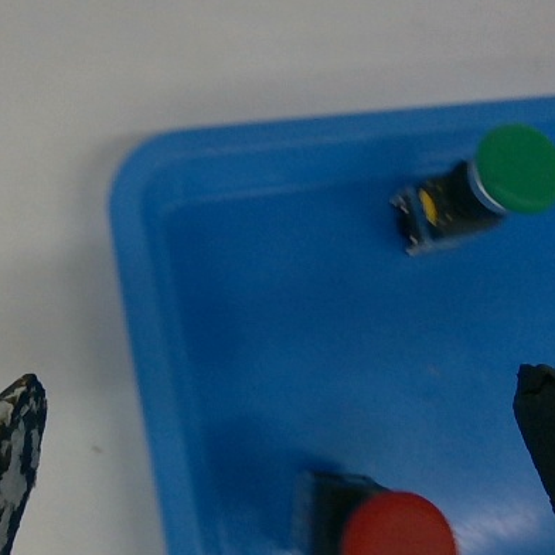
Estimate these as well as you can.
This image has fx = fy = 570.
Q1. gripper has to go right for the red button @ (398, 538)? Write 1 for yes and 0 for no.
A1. 1

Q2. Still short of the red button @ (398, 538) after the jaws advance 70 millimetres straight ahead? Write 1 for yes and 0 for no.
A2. 0

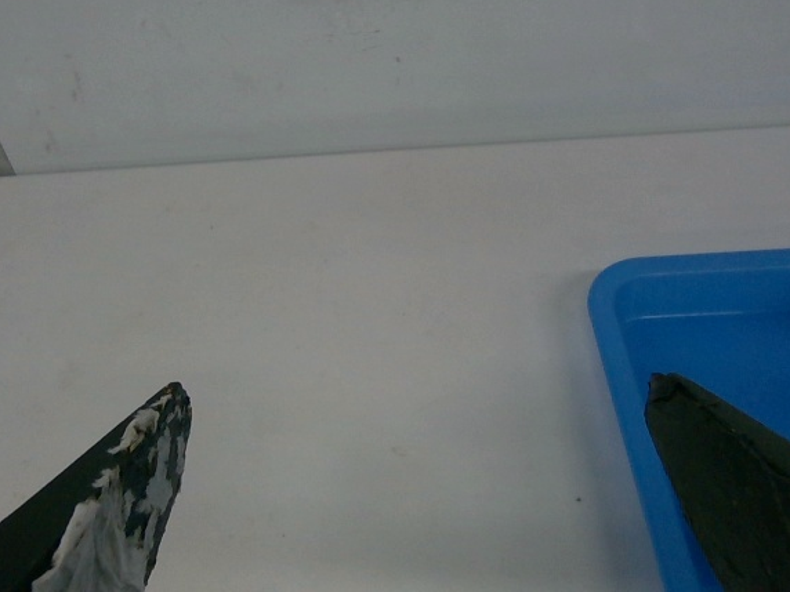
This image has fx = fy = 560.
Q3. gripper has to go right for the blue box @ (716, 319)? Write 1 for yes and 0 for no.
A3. 1

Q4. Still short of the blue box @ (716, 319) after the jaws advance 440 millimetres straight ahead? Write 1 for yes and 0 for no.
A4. 0

